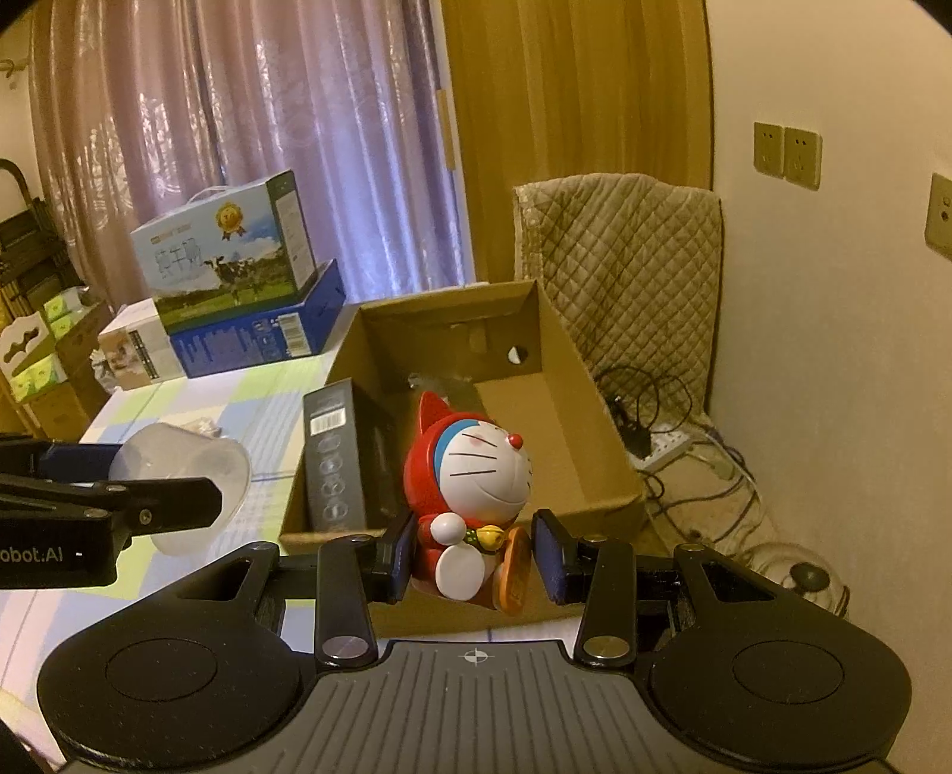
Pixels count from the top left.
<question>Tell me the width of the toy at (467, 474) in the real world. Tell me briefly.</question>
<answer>I'd put it at 3.5 centimeters.</answer>
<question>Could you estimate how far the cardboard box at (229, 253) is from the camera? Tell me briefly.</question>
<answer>Somewhere near 57.7 centimeters.</answer>
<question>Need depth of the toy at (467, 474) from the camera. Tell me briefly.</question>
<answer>Approximately 12.6 centimeters.</answer>
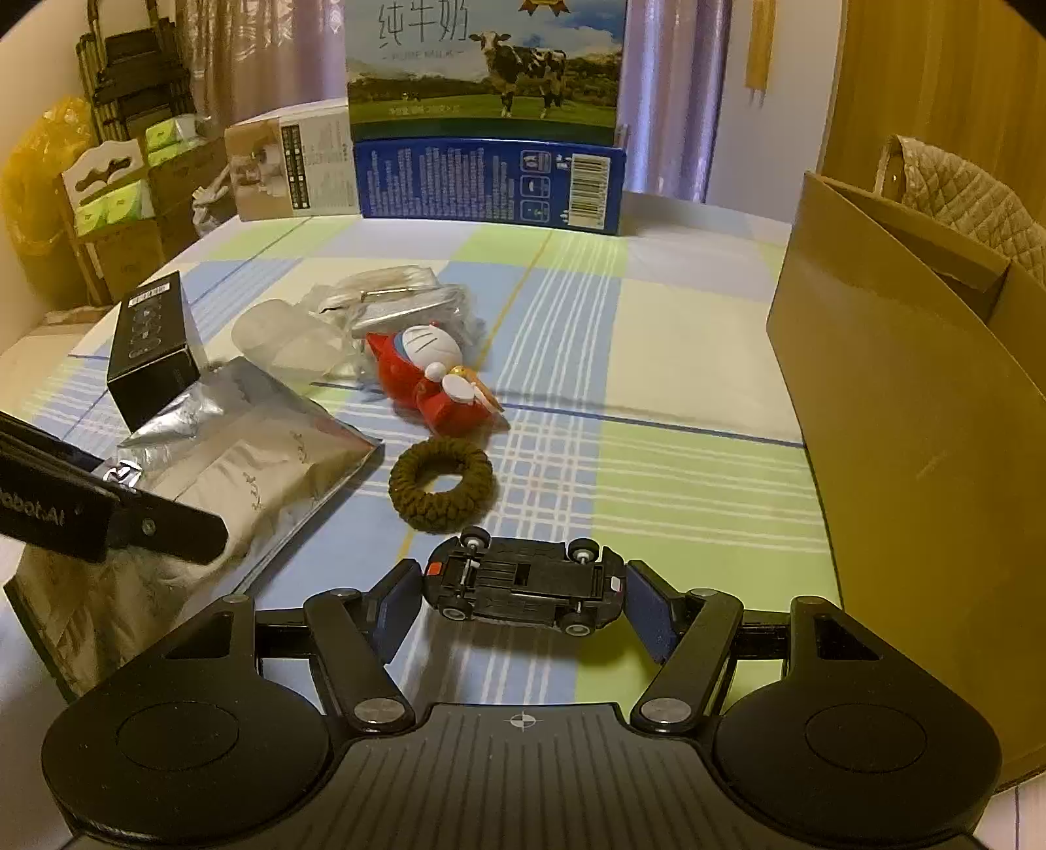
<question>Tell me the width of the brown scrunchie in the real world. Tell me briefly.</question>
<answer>I'd put it at 4.6 centimeters.</answer>
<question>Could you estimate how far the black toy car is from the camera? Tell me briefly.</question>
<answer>Somewhere near 14.0 centimeters.</answer>
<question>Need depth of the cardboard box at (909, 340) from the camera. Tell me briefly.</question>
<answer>Approximately 13.9 centimeters.</answer>
